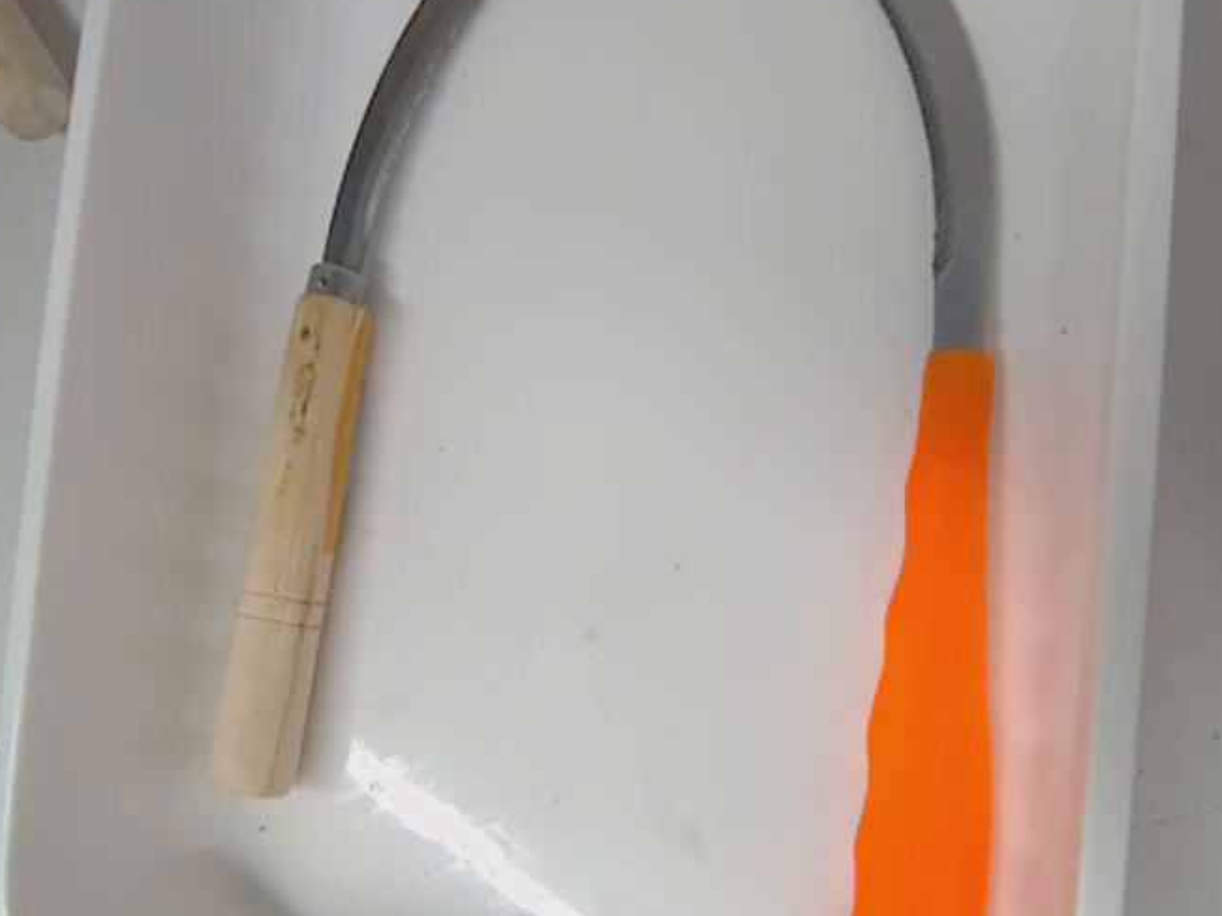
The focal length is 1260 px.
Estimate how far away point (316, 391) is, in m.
0.332
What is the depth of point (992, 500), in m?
0.291
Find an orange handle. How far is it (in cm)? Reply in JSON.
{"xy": [922, 691], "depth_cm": 28.6}
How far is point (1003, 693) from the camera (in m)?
0.283
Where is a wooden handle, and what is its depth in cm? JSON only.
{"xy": [288, 554], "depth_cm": 32.8}
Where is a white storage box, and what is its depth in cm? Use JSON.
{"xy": [104, 122], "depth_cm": 30.7}
